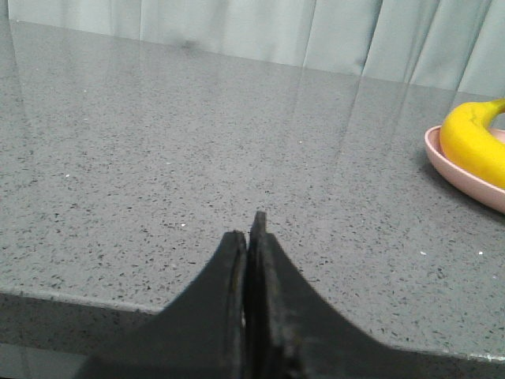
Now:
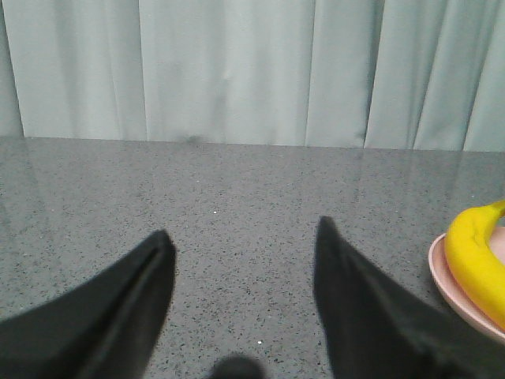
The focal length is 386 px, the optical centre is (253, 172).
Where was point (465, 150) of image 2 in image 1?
[460, 91]
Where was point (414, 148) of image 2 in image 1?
[411, 82]
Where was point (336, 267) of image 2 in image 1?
on the gripper
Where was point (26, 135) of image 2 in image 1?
[11, 17]
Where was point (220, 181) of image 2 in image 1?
[215, 76]
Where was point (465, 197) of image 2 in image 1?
hidden
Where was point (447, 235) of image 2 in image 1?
[444, 121]
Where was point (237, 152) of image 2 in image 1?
[234, 61]
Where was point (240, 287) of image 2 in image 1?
[233, 142]
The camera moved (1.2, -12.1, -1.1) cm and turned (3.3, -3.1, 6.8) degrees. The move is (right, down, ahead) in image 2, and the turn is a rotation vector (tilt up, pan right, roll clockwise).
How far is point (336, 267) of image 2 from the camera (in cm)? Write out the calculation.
Same point in image 1: it moves with the camera, so can't triangulate
Depth by eye ≈ 10.3 cm
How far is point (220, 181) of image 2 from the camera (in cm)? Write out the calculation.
Same point in image 1: (215, 76)
Lens distortion: small
Corrected for the turn = (215, 76) rotated by (-3.3, 3.1, -6.8) degrees = (227, 103)
Parallax in y = 103 - 181 = -78 px
Pixels from centre = 103 - 172 = -69 px
Depth = (focal length × move down - pixels from centre × move ahead) / parallax = (386 × (-12.1) - (-69) × (-1.1)) / (-78) = (-4670.6 - 75.9) / (-78) = -4746.5 / (-78) = 60.9 cm
